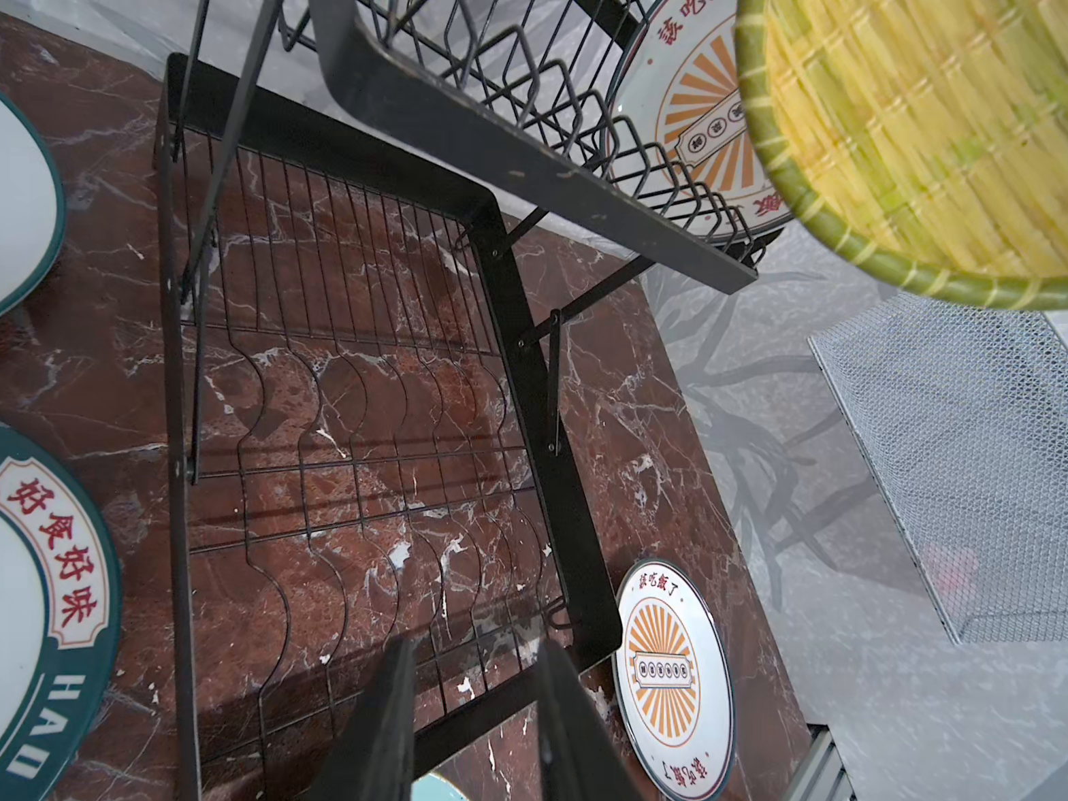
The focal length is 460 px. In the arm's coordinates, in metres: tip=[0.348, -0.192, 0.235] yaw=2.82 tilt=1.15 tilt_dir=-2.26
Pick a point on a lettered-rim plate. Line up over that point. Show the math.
Lettered-rim plate: at (19, 775)
Going straight down, the gripper lands at: (224, 691)
Offset right in the image ≈ -0.072 m
Offset up in the image ≈ -0.028 m
Image right, in the arm's axes = (cos(yaw), sin(yaw)) = (cos(2.82), sin(2.82)) = (-0.949, 0.316)
Image up, in the arm's axes = (-sin(yaw), cos(yaw)) = (-0.316, -0.949)
Move = offset right · image right + offset up · image up = -0.072 · (-0.949, 0.316) + (-0.028) · (-0.316, -0.949) = (0.077, 0.004) m
Goal = tip + move = (0.348, -0.192) + (0.077, 0.004) = (0.425, -0.188) m
Distance to move = √(0.077² + 0.004²) = 0.077 m
Lined up already (within 0.02 m)? 0.077 ≥ 0.02, so no
